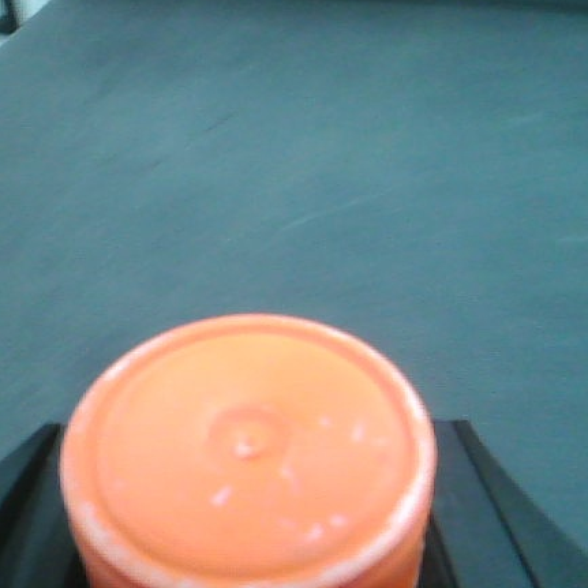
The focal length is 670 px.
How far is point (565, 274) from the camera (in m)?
0.337
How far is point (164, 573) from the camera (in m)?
0.074
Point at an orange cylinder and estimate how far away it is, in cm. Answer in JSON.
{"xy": [250, 457], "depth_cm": 8.5}
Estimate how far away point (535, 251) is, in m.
0.349
